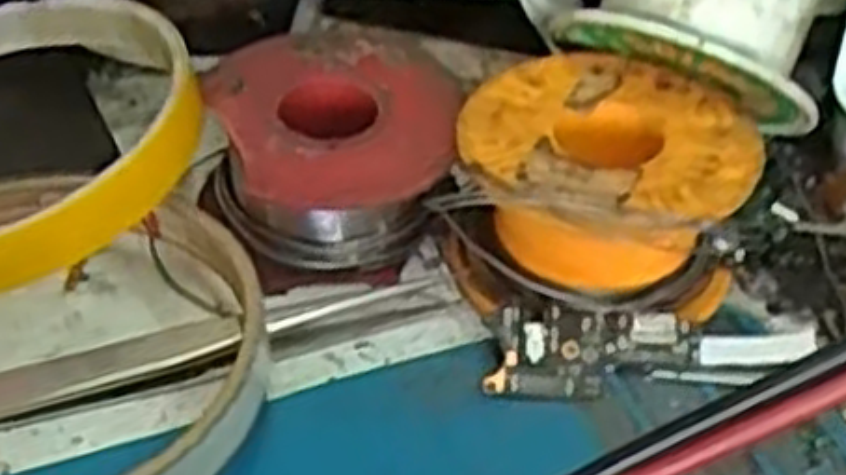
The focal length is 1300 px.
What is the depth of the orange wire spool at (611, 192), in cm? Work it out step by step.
Opposite edges: (456, 164), (765, 164)
Real size ≈ 5.7 cm
Size in the image = 765 - 456 = 309 px
Depth = focal length × real size / size in the image = 1300 × 5.7 / 309 = 24.0 cm
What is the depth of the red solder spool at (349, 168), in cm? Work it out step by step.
Opposite edges: (206, 102), (463, 102)
Real size ≈ 5.0 cm
Size in the image = 463 - 206 = 257 px
Depth = focal length × real size / size in the image = 1300 × 5.0 / 257 = 25.3 cm
